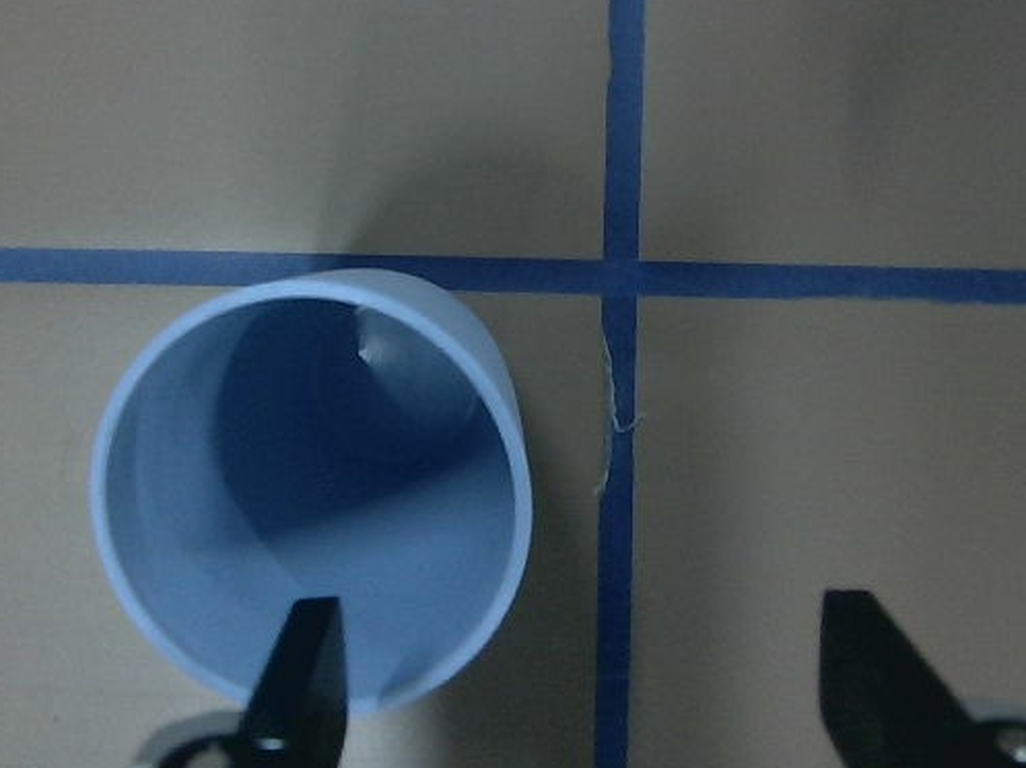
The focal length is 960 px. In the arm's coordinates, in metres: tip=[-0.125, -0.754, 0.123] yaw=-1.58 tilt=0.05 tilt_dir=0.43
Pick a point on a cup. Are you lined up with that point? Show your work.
Cup: pixel (314, 439)
Going straight down, the gripper lands at: (559, 462)
Error right in the image ≈ -0.067 m
Error up in the image ≈ 0.010 m
Image right, in the arm's axes = (cos(yaw), sin(yaw)) = (cos(-1.58), sin(-1.58)) = (-0.009, -1.000)
Image up, in the arm's axes = (-sin(yaw), cos(yaw)) = (1.000, -0.009)
Move = error right × image right + error up × image up = -0.067 × (-0.009, -1.000) + 0.010 × (1.000, -0.009) = (0.011, 0.067) m
New position = tip + move = (-0.125, -0.754) + (0.011, 0.067) = (-0.114, -0.687) m
Distance to move = √(0.011² + 0.067²) = 0.068 m
Lined up (within 0.02 m)? 0.068 ≥ 0.02, so no
